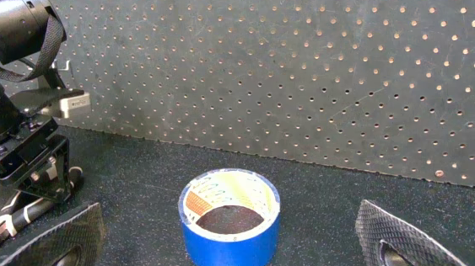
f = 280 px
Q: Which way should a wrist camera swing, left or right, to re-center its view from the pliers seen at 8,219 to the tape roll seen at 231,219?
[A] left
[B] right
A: [B] right
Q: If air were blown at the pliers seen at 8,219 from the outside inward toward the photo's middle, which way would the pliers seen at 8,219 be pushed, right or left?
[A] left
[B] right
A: [B] right
